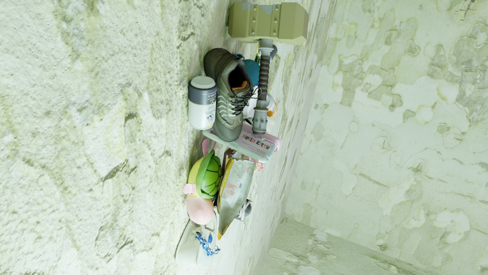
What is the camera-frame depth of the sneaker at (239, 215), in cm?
114.4
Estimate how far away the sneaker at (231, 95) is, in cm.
84.5
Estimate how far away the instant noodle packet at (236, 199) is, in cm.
95.8
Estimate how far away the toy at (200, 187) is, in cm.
96.0
